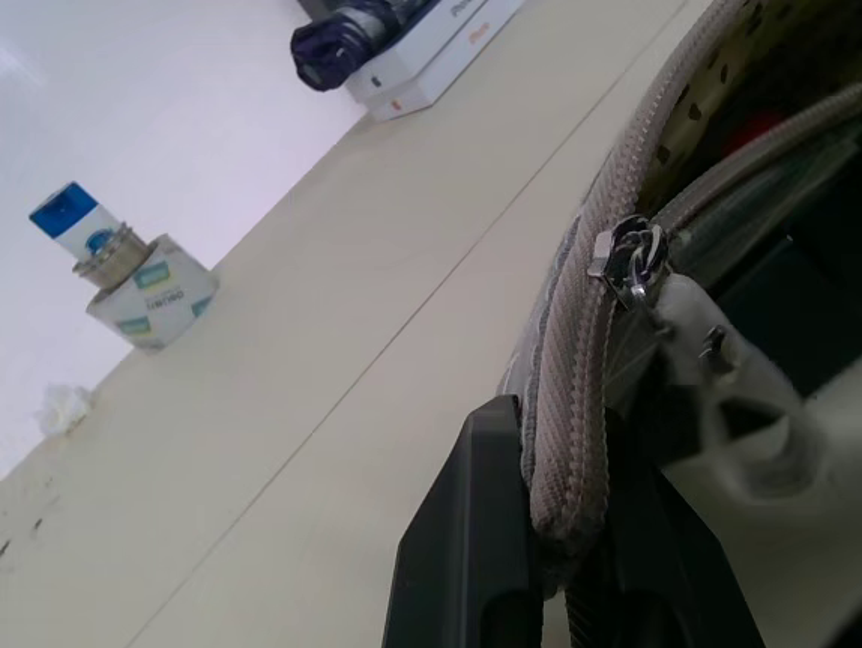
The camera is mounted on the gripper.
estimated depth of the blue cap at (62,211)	0.454m
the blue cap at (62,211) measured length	0.041m
